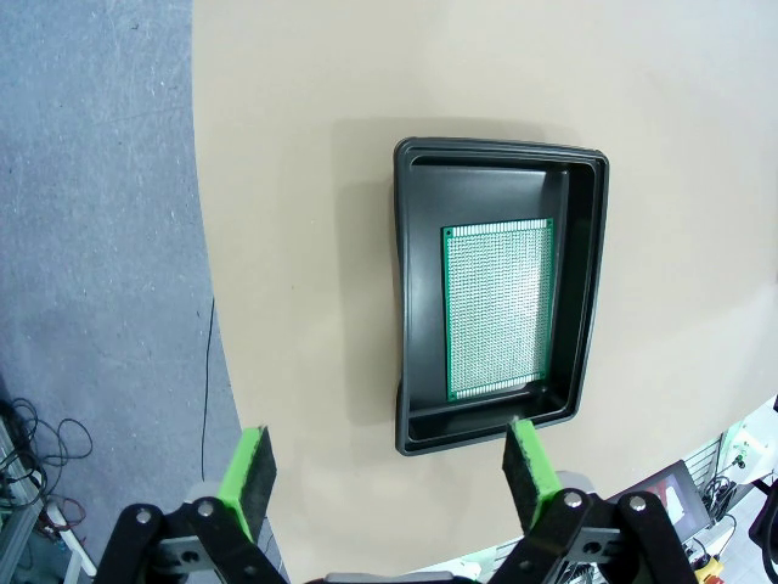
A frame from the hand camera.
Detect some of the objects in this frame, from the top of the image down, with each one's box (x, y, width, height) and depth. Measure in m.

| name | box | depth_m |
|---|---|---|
| black plastic tray | [394, 137, 215, 318] | 0.249 |
| green perforated circuit board | [442, 219, 112, 181] | 0.280 |
| black cable | [701, 473, 37, 50] | 0.738 |

